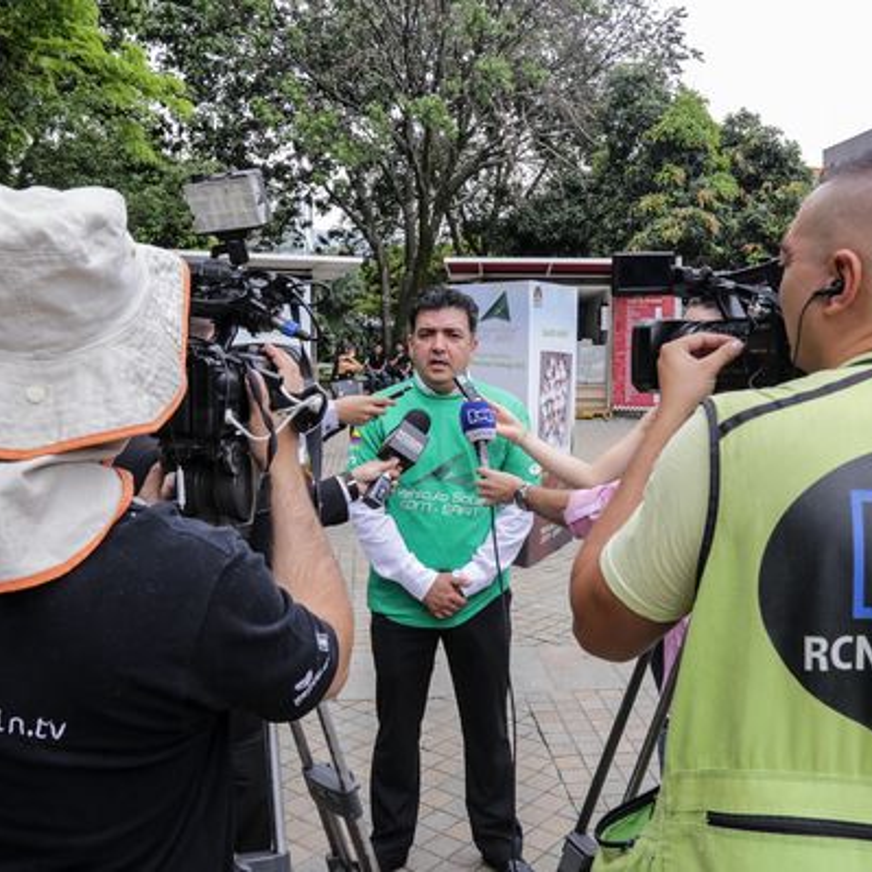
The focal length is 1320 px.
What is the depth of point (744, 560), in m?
1.59
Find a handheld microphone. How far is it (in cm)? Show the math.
Pixel: (403, 451)
Opposite edges: (370, 508), (425, 411)
Size in the image = √((425 − 370)² + (508 − 411)²) = 112 px
Real size ≈ 24.8 cm
Depth = focal length × real size / size in the image = 1320 × 24.8 / 112 = 292.3 cm
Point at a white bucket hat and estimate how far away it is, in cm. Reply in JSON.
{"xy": [42, 328], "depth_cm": 154.4}
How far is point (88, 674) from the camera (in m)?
1.53
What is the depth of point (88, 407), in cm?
155.5
